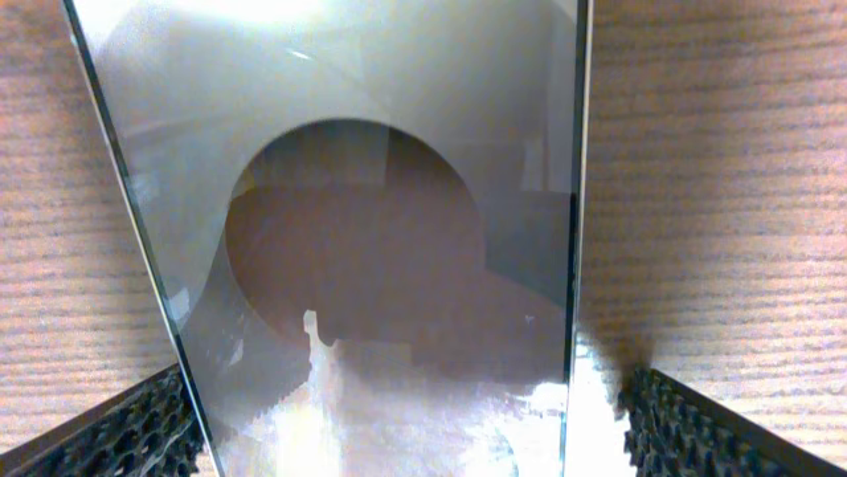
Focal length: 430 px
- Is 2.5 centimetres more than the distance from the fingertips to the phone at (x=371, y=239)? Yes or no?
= no
